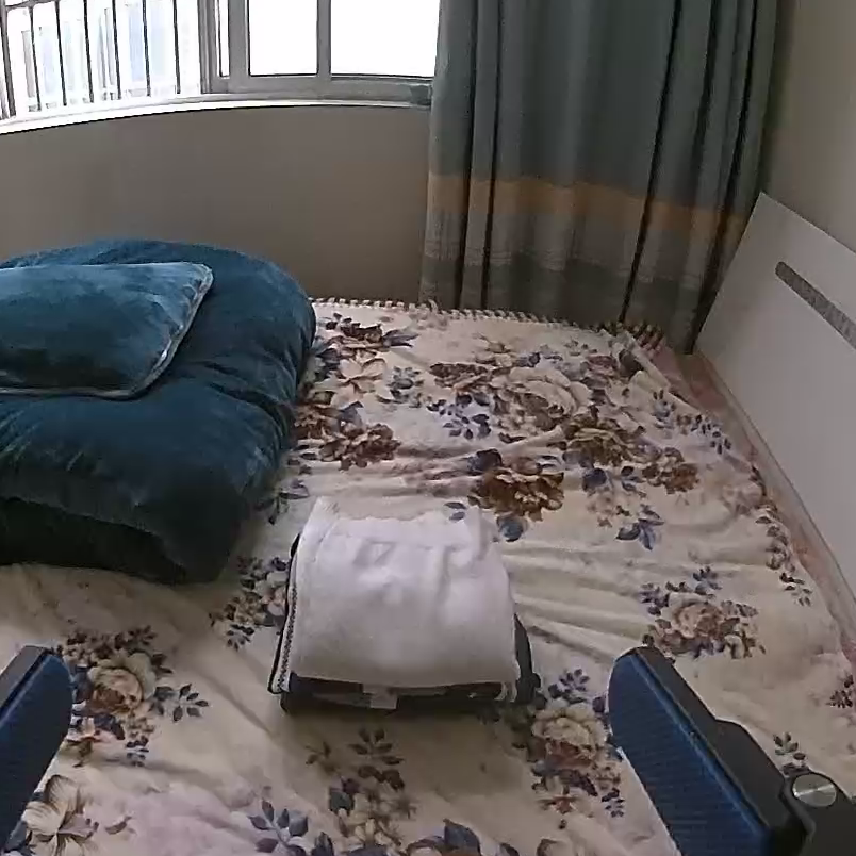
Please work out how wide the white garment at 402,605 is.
Probably around 267 millimetres.
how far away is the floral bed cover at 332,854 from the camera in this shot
The floral bed cover at 332,854 sits about 628 millimetres away.
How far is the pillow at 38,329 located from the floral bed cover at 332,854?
It's about 919 millimetres.
